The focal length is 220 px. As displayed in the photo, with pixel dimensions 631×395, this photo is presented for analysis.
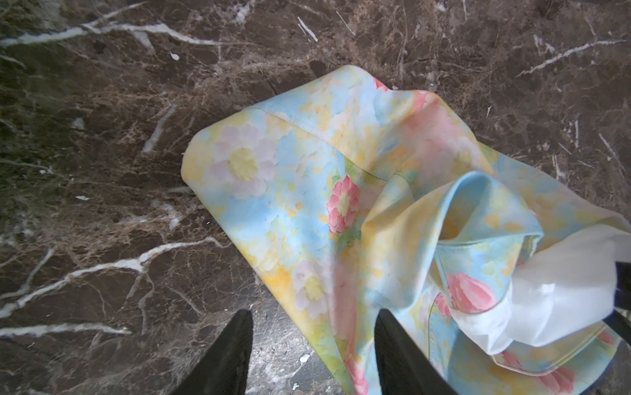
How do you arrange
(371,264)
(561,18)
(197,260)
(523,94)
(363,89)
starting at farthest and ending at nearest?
(561,18) > (523,94) > (363,89) > (197,260) > (371,264)

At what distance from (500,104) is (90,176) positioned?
0.427 metres

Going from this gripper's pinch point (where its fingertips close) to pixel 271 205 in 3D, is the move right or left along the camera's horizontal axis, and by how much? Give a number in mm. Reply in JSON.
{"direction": "left", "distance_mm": 32}

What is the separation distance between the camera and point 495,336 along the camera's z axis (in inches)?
6.39

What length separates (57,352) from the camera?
6.03 inches

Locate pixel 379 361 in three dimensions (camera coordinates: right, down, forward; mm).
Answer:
(27, 63, 91)

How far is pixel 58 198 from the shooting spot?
0.155 m

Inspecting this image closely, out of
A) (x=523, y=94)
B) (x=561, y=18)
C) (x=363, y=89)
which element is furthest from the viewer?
(x=561, y=18)

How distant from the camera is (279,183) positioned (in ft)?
0.570

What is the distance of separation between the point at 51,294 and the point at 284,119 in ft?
0.657

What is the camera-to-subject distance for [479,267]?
0.509ft

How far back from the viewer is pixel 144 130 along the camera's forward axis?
17.1 centimetres

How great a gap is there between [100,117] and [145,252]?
99 mm

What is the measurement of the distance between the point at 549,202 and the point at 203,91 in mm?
335

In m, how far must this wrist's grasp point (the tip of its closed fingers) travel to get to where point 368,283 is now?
0.069

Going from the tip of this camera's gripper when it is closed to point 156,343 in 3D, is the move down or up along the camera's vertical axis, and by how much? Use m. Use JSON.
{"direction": "down", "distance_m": 0.054}

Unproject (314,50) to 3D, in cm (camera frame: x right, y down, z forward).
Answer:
(0.1, -13.1, 21.1)

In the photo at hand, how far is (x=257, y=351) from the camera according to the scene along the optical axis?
19.0 centimetres

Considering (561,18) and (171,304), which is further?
(561,18)

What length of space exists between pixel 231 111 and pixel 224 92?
16 mm

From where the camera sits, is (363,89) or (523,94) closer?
(363,89)

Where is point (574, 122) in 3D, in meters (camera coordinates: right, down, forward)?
(0.379, -0.101, 0.319)

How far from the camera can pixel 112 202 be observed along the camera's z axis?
164 millimetres

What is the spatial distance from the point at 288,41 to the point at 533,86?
332 millimetres

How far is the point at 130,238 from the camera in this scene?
0.167 meters

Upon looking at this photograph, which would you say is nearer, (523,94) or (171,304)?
(171,304)

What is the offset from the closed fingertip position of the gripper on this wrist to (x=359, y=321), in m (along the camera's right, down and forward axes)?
(0.032, 0.027, 0.056)
